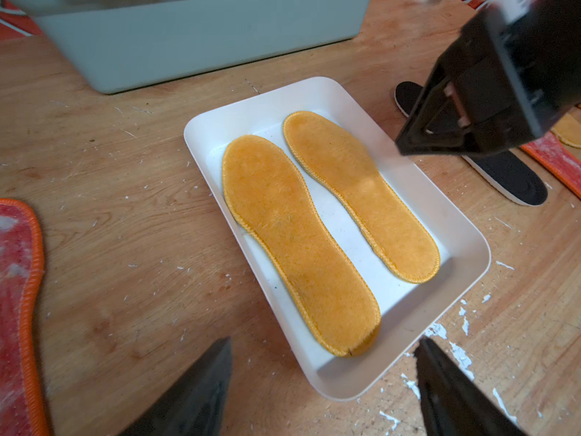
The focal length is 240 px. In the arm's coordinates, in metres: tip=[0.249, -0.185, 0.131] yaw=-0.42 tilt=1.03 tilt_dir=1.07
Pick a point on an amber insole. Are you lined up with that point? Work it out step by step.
Amber insole: pixel (330, 153)
Going straight down, the gripper lands at: (303, 361)
Error right in the picture: about 0.024 m
Error up in the picture: about 0.194 m
Picture right, in the arm's axes = (cos(yaw), sin(yaw)) = (cos(-0.42), sin(-0.42)) = (0.913, -0.408)
Picture up, in the arm's axes = (-sin(yaw), cos(yaw)) = (0.408, 0.913)
Move = error right * picture right + error up * picture up = 0.024 * (0.913, -0.408) + 0.194 * (0.408, 0.913) = (0.101, 0.167) m
Goal = tip + move = (0.249, -0.185) + (0.101, 0.167) = (0.350, -0.018) m
Distance to move = sqrt(0.101^2 + 0.167^2) = 0.195 m
Lined up (within 0.02 m)? 0.195 >= 0.02, so no
